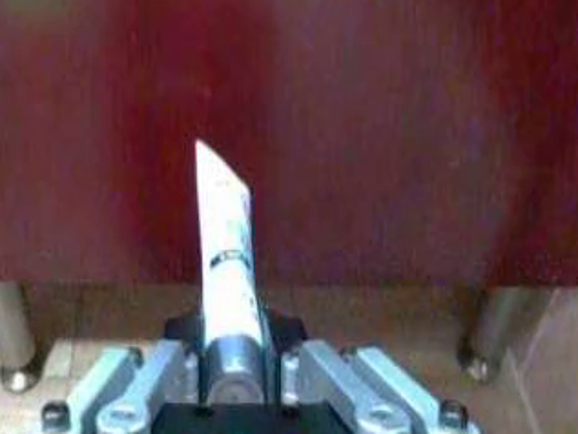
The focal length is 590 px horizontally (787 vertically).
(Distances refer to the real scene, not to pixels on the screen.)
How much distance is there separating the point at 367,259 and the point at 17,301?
419mm

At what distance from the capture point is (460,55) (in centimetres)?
50.3

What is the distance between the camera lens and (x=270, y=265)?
61.1 cm

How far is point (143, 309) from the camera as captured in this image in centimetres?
82.7

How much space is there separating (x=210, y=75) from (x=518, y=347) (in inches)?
21.16

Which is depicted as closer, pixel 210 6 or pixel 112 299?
pixel 210 6

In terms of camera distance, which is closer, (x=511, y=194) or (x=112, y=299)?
(x=511, y=194)

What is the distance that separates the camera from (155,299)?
83.8 centimetres

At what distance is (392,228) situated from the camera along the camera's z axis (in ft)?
1.988

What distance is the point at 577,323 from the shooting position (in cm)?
72.4

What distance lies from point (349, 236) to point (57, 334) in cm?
43.6

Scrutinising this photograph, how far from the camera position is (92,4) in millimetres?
432

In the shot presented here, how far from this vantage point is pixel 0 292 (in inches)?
26.61

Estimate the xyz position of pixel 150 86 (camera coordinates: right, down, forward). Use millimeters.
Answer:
(-116, -81, 481)

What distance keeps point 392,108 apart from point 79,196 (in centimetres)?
28.9

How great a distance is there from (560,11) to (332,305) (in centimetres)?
45.7

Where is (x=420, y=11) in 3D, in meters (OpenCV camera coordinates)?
(0.101, -0.121, 0.476)

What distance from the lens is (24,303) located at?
0.713m

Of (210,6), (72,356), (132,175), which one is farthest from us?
(72,356)

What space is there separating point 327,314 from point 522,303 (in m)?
0.243

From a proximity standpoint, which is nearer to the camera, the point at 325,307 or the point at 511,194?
the point at 511,194

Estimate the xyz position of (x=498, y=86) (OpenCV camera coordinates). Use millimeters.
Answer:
(175, -84, 526)

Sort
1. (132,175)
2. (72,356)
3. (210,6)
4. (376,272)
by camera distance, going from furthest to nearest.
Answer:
(72,356) > (376,272) > (132,175) > (210,6)
